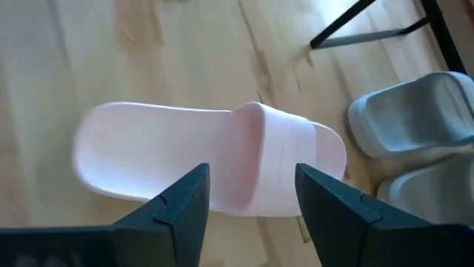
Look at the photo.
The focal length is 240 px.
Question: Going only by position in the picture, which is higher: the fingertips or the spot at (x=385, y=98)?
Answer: The spot at (x=385, y=98) is higher in the picture.

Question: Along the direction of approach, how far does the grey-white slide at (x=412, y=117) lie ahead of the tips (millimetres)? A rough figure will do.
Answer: Estimated 211 millimeters.

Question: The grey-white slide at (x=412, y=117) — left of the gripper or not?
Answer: no

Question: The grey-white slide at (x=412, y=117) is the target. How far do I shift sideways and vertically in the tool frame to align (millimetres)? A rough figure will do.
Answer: Shift 224 millimeters to the right and 38 millimeters down.

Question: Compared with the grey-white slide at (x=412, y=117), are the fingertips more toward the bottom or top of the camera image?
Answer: The fingertips are nearer the bottom of the camera image than the grey-white slide at (x=412, y=117).

